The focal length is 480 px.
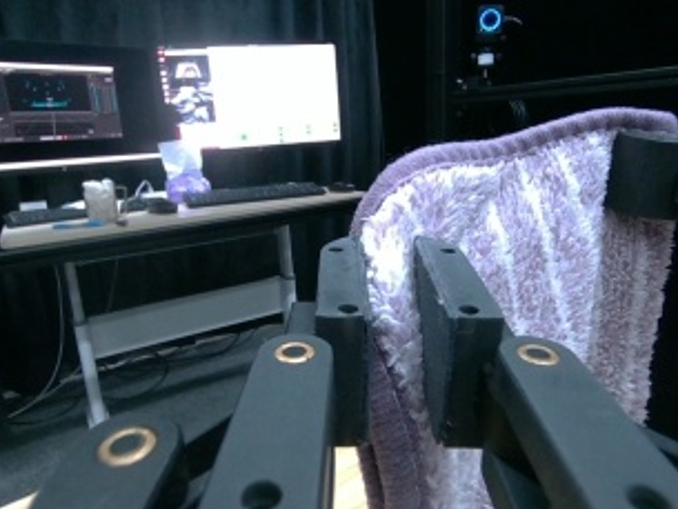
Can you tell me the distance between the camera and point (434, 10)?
4.597 ft

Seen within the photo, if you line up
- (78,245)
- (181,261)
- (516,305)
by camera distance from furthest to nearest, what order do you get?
(181,261) > (78,245) > (516,305)

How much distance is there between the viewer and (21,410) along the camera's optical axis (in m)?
1.748

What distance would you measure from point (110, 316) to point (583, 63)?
5.319ft

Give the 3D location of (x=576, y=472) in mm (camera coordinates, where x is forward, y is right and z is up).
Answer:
(49, 24, -22)

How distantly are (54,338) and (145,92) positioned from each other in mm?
1004

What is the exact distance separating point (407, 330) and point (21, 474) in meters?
1.757

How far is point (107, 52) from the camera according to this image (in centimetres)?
148.7

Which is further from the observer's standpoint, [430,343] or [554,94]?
[554,94]

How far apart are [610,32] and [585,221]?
4.270ft

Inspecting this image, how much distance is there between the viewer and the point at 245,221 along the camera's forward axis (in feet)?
4.067

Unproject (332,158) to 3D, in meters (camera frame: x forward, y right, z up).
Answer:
(2.371, -0.032, 0.469)

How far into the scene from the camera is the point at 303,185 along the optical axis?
1.681m

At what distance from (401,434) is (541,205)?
0.081m

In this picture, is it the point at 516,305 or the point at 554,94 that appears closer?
the point at 516,305

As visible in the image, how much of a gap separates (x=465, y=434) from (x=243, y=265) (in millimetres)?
2215

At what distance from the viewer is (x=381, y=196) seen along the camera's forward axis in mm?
107

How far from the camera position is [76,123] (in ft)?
4.778

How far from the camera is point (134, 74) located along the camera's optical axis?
154.2 cm

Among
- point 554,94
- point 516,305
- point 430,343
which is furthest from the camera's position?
point 554,94

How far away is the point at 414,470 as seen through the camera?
85 millimetres

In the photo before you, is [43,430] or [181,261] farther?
[181,261]

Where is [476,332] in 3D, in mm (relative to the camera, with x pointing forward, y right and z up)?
(74, 21, -12)
